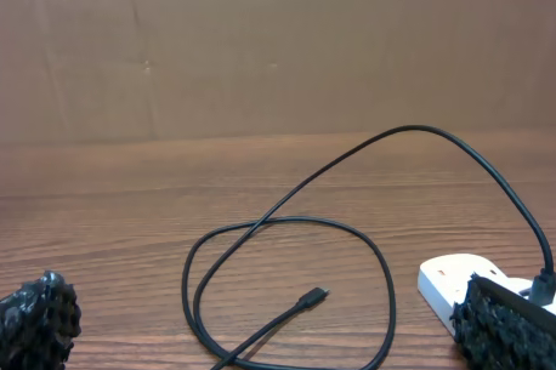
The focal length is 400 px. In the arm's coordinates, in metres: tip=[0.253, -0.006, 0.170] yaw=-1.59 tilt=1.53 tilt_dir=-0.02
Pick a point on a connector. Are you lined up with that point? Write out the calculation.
Connector: at (313, 297)
Where the gripper would land if it went straight down: below the picture
Error right in the picture: about 0.027 m
Error up in the picture: about 0.165 m
Picture right, in the arm's axes = (cos(yaw), sin(yaw)) = (cos(-1.59), sin(-1.59)) = (-0.019, -1.000)
Picture up, in the arm's axes = (-sin(yaw), cos(yaw)) = (1.000, -0.019)
Move = error right * picture right + error up * picture up = 0.027 * (-0.019, -1.000) + 0.165 * (1.000, -0.019) = (0.164, -0.030) m
Target = tip + move = (0.253, -0.006) + (0.164, -0.030) = (0.417, -0.036) m
Length of the move = sqrt(0.164^2 + (-0.030)^2) = 0.167 m
Lined up (within 0.02 m)? 0.167 >= 0.02, so no
